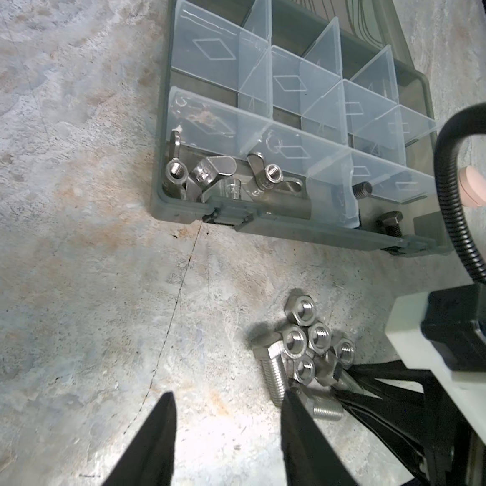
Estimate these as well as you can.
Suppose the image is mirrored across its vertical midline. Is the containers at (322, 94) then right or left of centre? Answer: left
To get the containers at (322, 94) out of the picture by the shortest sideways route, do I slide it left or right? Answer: right
